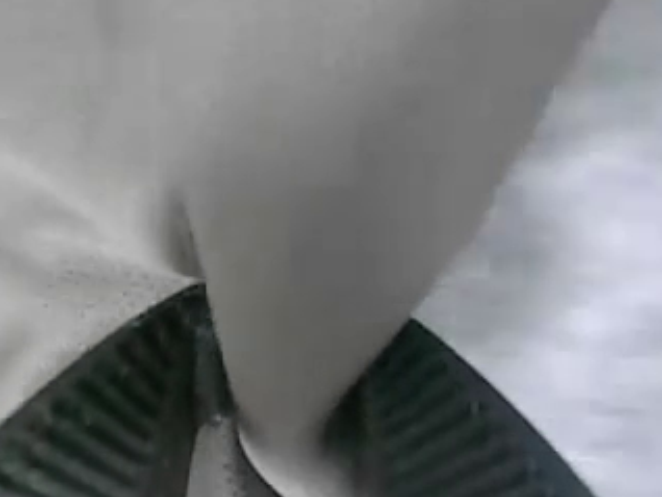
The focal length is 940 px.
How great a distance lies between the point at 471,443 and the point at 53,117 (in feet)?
0.263

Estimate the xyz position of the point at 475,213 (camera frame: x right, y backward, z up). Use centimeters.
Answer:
(2.3, -14.9, 0.6)

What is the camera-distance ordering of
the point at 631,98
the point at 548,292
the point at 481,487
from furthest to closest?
the point at 548,292 > the point at 631,98 > the point at 481,487

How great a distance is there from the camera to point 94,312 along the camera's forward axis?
0.158 m

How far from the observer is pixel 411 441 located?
10.2cm

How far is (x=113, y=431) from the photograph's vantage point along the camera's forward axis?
101mm

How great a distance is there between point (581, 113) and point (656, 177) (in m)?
0.018

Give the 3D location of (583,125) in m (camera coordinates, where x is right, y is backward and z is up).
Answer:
(0.039, -0.143, 0.019)

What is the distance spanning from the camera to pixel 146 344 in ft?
0.383

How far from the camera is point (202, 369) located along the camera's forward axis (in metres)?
0.117

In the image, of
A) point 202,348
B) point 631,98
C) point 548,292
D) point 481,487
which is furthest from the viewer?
point 548,292

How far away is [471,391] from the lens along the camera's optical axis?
0.109m

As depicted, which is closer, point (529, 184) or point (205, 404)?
point (205, 404)

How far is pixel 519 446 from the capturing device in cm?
10.0

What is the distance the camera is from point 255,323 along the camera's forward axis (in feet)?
0.414

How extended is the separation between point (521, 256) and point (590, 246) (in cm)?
1.1

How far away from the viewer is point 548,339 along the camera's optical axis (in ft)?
0.556

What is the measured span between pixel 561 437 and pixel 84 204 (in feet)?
0.327

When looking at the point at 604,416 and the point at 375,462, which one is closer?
the point at 375,462

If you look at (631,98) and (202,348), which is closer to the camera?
(202,348)

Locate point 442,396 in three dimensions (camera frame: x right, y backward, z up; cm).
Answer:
(1.3, -10.9, -1.7)

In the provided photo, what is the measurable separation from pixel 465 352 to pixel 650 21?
6.9cm
